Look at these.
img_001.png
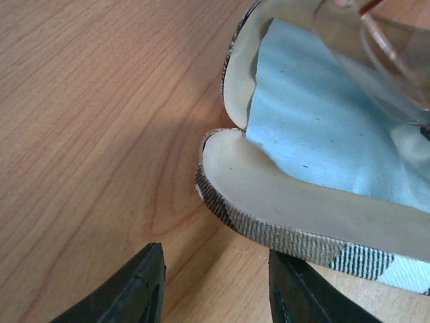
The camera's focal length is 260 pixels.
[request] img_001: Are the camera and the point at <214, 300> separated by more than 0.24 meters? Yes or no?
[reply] no
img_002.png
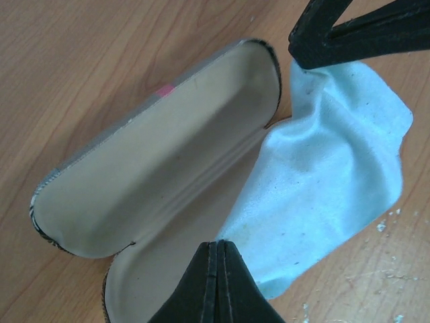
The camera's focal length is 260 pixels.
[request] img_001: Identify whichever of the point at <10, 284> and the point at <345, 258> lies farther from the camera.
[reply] point at <10, 284>
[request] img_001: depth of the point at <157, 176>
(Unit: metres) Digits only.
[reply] 0.116
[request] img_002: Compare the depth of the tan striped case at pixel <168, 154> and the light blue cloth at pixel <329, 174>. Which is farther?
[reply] tan striped case
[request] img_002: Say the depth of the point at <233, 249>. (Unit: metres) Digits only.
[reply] 0.085
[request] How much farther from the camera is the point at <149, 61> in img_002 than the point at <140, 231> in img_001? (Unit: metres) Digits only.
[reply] 0.083
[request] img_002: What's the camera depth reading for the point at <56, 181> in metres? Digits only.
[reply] 0.119
